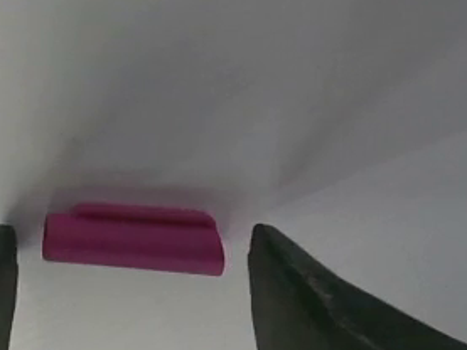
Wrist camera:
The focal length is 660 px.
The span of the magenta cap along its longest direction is 4 cm.
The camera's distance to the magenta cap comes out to 15 cm.
